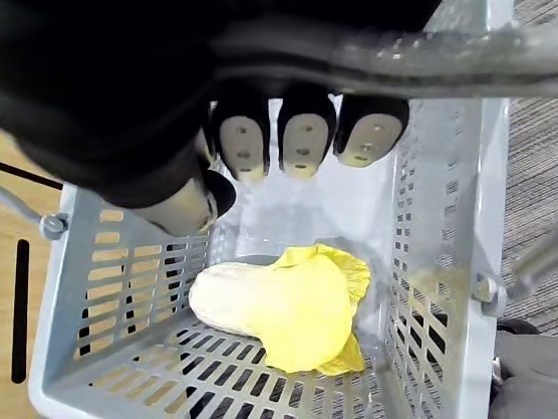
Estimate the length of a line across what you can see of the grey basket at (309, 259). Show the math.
Real size ≈ 26.4 cm
Opposite edges: (50, 259), (500, 259)
Size in the image = 500 - 50 = 450 px
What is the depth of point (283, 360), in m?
0.26
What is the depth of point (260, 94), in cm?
8.1
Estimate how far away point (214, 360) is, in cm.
25.5
